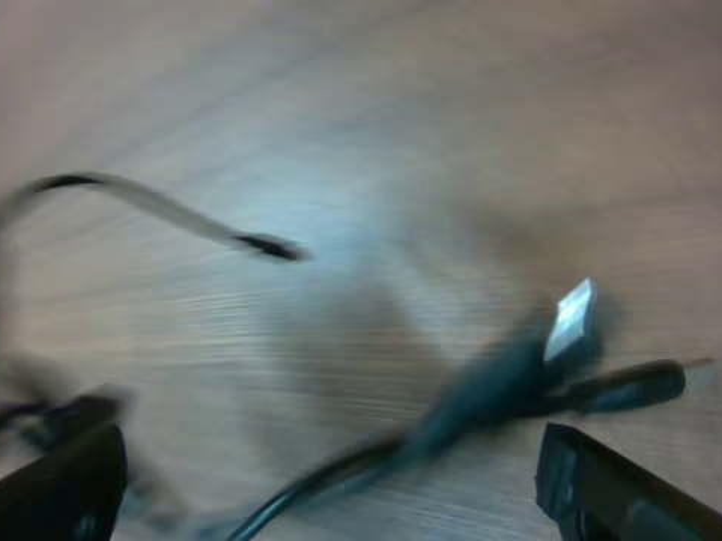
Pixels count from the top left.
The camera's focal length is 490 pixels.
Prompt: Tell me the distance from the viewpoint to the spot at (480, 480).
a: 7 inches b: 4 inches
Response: a

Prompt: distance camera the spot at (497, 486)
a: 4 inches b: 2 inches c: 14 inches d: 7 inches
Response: d

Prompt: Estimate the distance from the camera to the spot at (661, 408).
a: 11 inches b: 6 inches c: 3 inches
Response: b

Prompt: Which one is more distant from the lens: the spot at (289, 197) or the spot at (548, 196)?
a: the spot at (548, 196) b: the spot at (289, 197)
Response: b

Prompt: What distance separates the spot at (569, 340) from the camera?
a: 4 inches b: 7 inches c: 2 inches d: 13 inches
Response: b

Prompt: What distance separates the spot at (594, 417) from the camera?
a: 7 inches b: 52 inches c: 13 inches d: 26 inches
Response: a

